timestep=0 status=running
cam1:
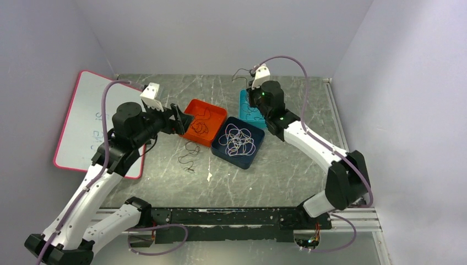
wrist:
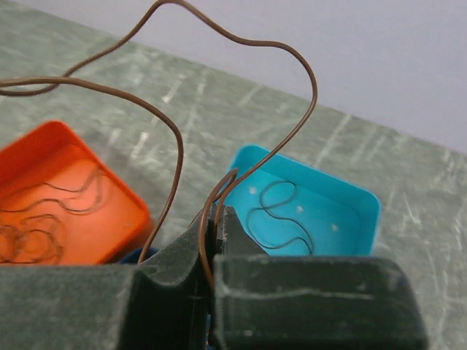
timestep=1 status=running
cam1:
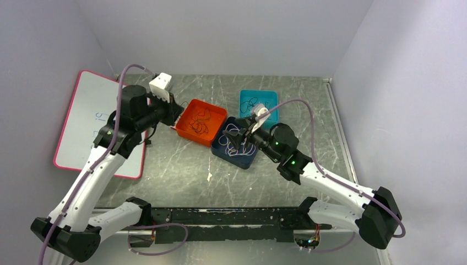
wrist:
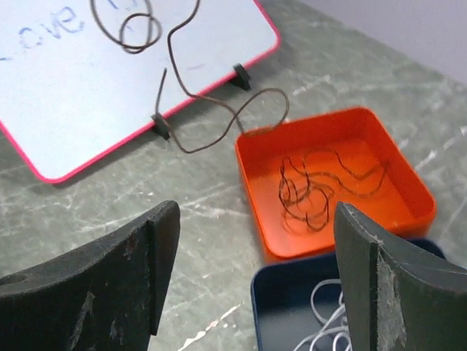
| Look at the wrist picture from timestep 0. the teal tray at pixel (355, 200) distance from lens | 16.0 inches. |
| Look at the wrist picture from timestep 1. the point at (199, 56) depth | 23.3 inches. |
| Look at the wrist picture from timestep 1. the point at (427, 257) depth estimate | 3.3 inches. |
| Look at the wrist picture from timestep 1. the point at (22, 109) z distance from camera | 20.7 inches. |
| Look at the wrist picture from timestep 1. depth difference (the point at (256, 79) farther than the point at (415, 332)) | 23.0 inches. |
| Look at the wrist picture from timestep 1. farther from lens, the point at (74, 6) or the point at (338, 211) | The point at (74, 6). |
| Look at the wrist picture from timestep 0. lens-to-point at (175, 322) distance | 2.1 inches. |
